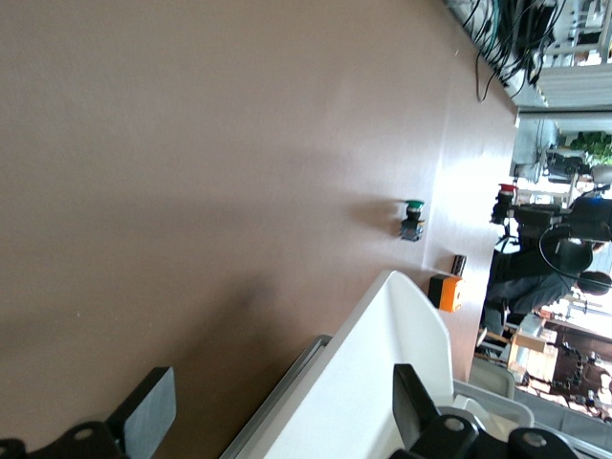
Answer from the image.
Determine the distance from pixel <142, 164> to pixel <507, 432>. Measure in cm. 46.7 centimetres.
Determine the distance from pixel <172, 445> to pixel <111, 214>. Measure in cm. 25.0 centimetres.
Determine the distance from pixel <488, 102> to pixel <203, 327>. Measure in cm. 101.1 centimetres.
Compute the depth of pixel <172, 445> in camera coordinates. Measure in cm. 37.9 centimetres.
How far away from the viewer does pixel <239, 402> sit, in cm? 44.7 centimetres.
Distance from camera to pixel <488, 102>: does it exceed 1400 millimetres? Nope.
